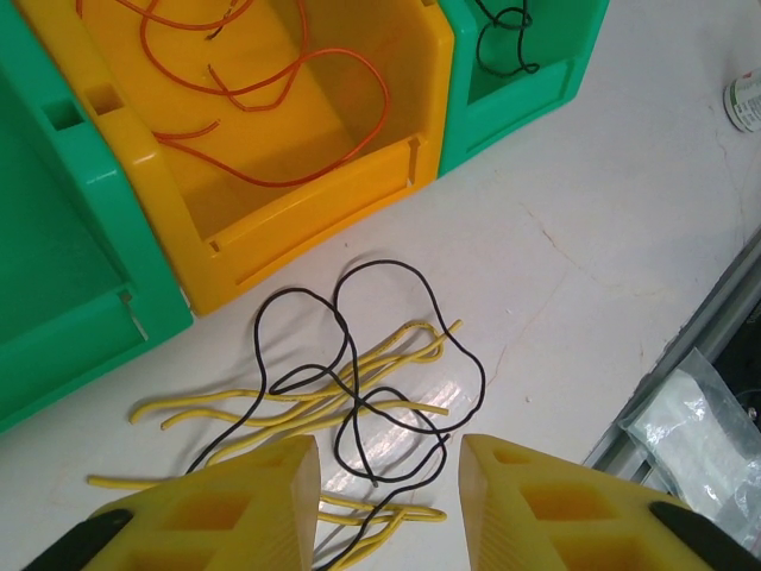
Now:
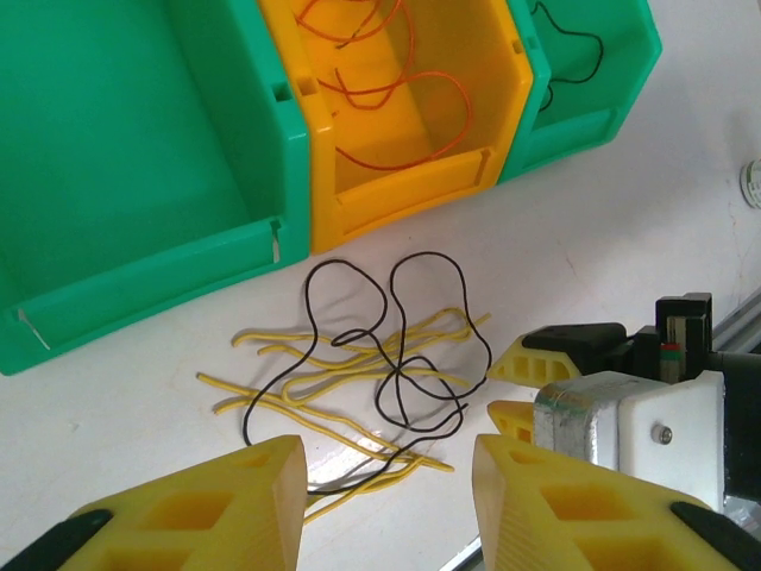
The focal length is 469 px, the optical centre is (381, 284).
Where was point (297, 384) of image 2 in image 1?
[227, 455]
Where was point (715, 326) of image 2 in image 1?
[724, 272]
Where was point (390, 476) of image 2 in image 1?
[368, 542]
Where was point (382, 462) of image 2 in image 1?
[356, 527]
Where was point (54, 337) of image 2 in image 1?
out of view
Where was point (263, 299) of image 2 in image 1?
[164, 361]
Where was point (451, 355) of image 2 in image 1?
[421, 378]
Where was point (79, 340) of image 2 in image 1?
out of view
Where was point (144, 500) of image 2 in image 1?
on the gripper
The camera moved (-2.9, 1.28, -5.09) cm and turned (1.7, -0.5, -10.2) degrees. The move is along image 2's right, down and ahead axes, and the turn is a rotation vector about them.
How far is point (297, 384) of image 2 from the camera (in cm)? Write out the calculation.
Same point in image 1: (227, 455)
Lens distortion: small
Corrected for the turn = (227, 455) rotated by (-1.7, 0.5, 10.2) degrees = (201, 440)
Parallax in x = 201 - 297 = -96 px
Pixels from centre = 201 - 381 = -180 px
Depth = (focal length × move right - pixels from centre × move ahead) / parallax = (469 × (-2.9) - (-180) × (-5.09)) / (-96) = (-1360.1 - 916.2) / (-96) = -2276.3 / (-96) = 23.7 cm
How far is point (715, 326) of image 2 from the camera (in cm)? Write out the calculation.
Same point in image 1: (724, 272)
Lens distortion: small
Corrected for the turn = (724, 272) rotated by (-1.7, 0.5, 10.2) degrees = (726, 348)
Parallax in y = 348 - 326 = 22 px
Pixels from centre = 348 - 284 = 64 px
Depth = (focal length × move down - pixels from centre × move ahead) / parallax = (469 × 1.28 - 64 × (-5.09)) / 22 = (600.32 - (-325.76)) / 22 = 926.08 / 22 = 42.1 cm
